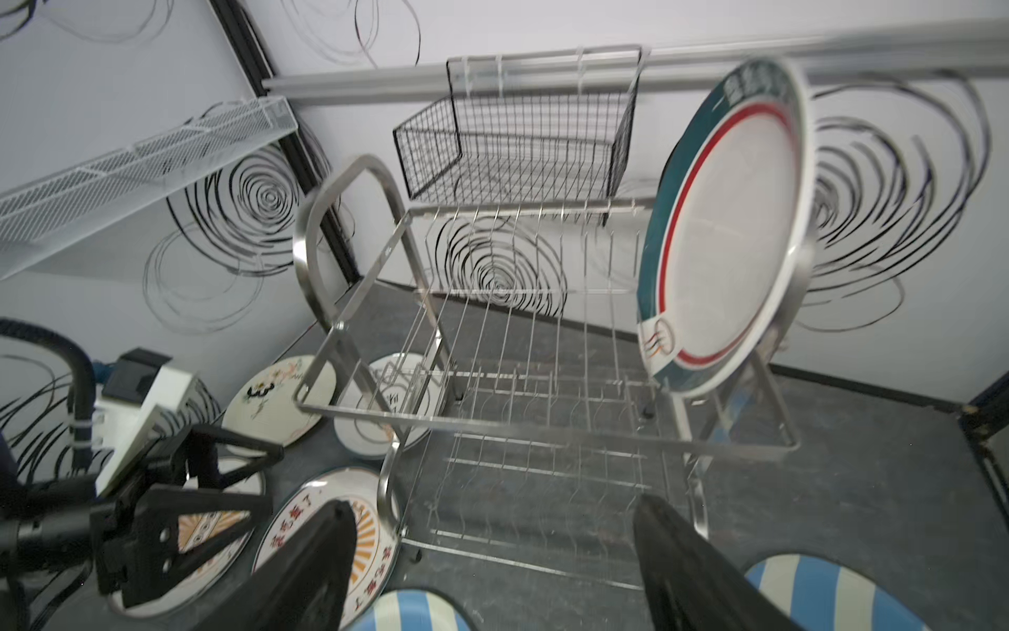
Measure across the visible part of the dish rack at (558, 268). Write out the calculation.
Actual span ≈ 41.4 cm
Edges: (511, 565), (567, 202)
Apparent span = √((567 − 511)² + (565 − 202)²) = 367 px
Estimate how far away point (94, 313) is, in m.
0.537
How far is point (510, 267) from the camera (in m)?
0.743
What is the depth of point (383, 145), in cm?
68.4
